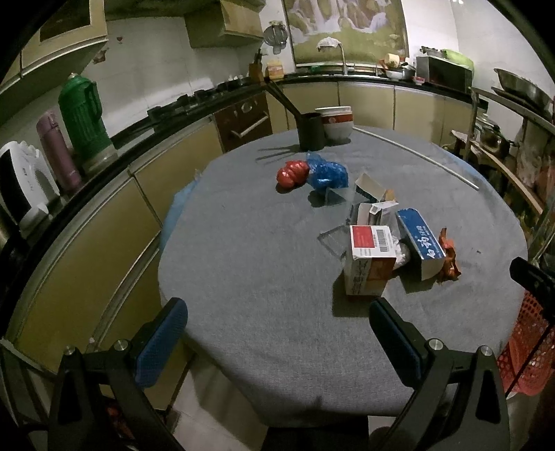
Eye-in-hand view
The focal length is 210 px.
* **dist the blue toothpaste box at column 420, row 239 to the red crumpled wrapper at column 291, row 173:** 10.9 inches.
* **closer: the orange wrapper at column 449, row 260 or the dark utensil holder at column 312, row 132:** The orange wrapper.
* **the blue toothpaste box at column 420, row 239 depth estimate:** 8.7 inches.
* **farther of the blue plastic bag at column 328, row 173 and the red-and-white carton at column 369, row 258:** The blue plastic bag.
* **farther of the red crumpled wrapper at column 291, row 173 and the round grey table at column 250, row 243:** The red crumpled wrapper.
